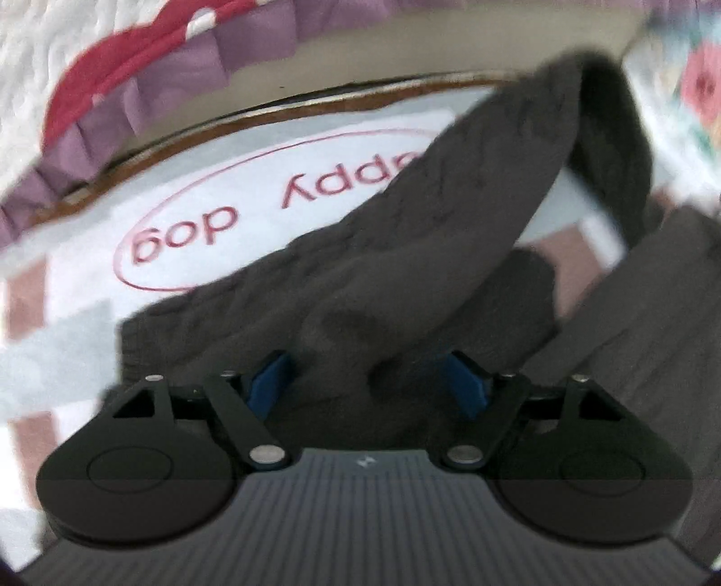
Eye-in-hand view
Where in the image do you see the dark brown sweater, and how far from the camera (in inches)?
(x=405, y=280), 6 in

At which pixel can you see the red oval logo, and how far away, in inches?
(x=253, y=221), 7 in

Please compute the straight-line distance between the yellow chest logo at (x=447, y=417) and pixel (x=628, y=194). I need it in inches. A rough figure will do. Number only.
not found

